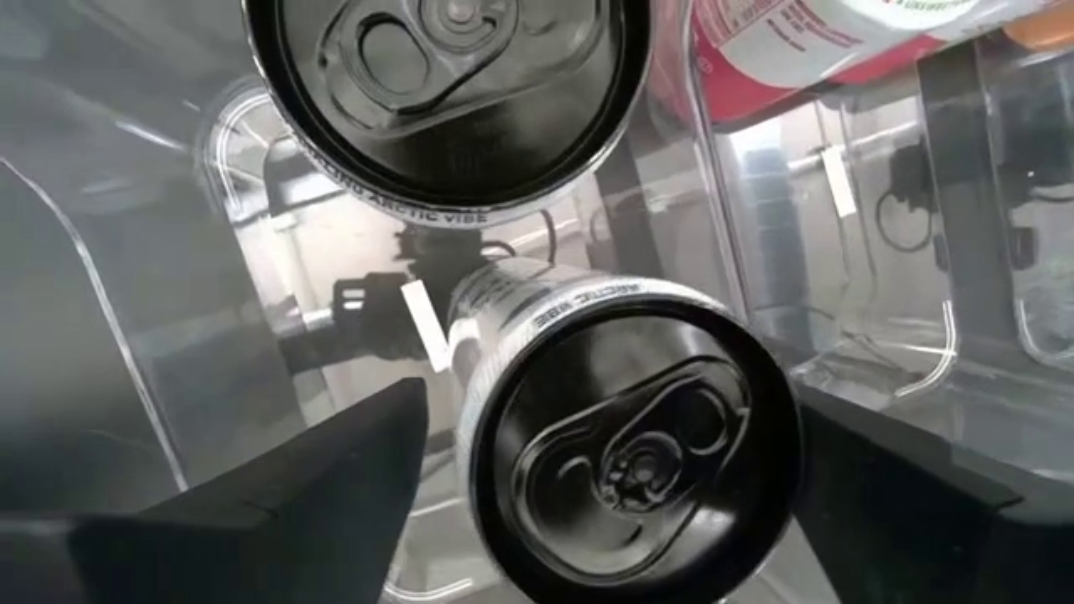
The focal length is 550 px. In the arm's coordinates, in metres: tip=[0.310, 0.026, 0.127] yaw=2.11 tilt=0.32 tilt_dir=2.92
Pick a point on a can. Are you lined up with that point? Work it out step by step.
Can: at (628, 435)
Going straight down, the gripper lands at: (591, 401)
Offset right in the image ≈ -0.005 m, ignoring height (the point only appears right of the landing spot because of the viewpoint)
Offset up in the image ≈ 0.004 m
Image right, in the arm's axes = (cos(yaw), sin(yaw)) = (cos(2.11), sin(2.11)) = (-0.513, 0.858)
Image up, in the arm's axes = (-sin(yaw), cos(yaw)) = (-0.858, -0.513)
Move = offset right × image right + offset up × image up = -0.005 × (-0.513, 0.858) + 0.004 × (-0.858, -0.513) = (-0.001, -0.006) m
Goal = tip + move = (0.310, 0.026) + (-0.001, -0.006) = (0.309, 0.020) m
Distance to move = √((-0.001)² + (-0.006)²) = 0.006 m
Lined up (within 0.02 m)? 0.006 < 0.02, so yes
